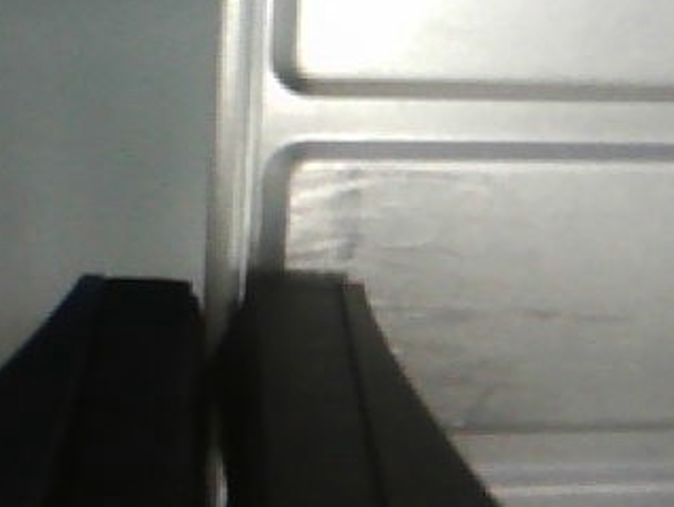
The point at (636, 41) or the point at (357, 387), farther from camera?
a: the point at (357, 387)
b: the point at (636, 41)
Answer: b
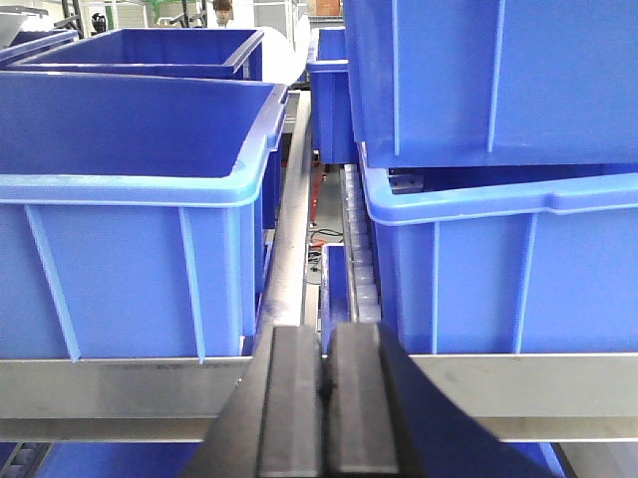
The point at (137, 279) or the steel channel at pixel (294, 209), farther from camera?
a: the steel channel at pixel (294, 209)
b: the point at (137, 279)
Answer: a
